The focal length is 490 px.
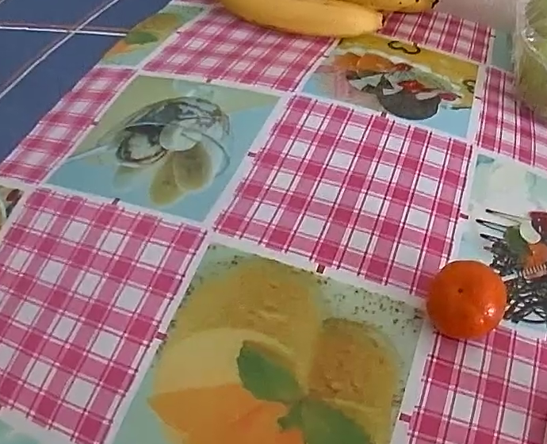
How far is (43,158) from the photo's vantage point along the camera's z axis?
11.96 inches

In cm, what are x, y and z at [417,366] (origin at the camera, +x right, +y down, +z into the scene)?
(6.6, 6.5, 20.9)

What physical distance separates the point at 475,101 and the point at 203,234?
0.222 metres

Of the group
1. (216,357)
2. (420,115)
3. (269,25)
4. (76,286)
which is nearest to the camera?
(216,357)

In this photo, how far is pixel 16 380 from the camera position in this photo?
20.7cm

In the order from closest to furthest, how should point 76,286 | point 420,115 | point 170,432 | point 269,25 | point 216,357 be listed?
point 170,432 → point 216,357 → point 76,286 → point 420,115 → point 269,25

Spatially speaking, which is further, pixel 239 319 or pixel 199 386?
pixel 239 319

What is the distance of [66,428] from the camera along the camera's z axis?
7.56 inches

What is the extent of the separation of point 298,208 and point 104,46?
0.838 feet

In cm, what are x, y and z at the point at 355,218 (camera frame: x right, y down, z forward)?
(4.4, -0.2, 26.3)

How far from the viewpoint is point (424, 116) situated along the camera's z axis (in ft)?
1.039

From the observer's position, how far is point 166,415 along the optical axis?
0.645 ft

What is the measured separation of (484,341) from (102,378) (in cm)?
18.4

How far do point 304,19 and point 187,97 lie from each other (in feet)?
0.396

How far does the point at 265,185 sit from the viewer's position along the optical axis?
0.915 feet

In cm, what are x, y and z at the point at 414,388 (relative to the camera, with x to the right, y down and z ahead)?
(6.3, 7.3, 20.2)

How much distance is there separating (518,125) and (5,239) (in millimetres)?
346

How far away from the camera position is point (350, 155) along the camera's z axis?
0.293 m

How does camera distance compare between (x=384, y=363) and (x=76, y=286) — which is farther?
(x=76, y=286)

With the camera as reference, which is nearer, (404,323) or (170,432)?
(170,432)

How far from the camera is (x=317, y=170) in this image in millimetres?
287

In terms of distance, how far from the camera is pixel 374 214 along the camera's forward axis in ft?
0.869

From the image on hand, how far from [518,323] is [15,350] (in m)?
0.258
